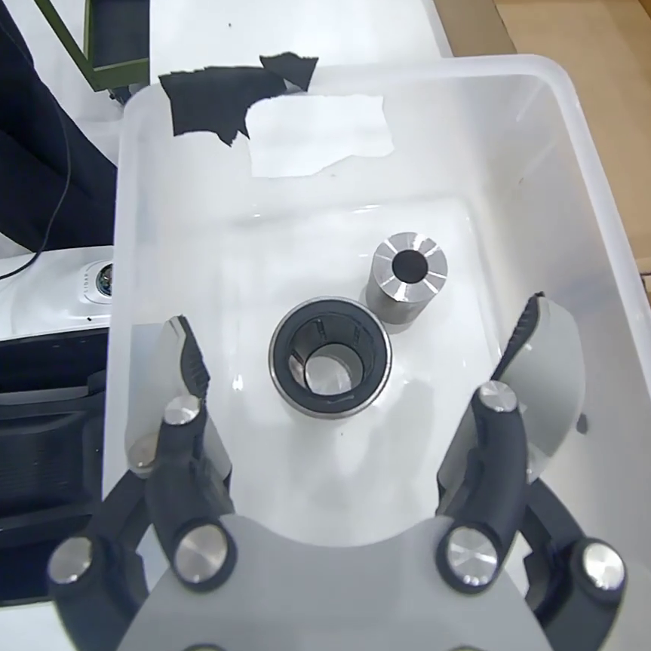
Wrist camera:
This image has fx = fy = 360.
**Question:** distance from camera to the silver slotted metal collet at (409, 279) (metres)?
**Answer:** 0.183 m

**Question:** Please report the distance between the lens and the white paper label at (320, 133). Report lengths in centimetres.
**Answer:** 18.2 cm

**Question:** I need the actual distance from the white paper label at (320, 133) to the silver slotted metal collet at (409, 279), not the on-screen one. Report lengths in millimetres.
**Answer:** 87 mm

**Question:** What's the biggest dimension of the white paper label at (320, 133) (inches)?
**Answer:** 2.8 in

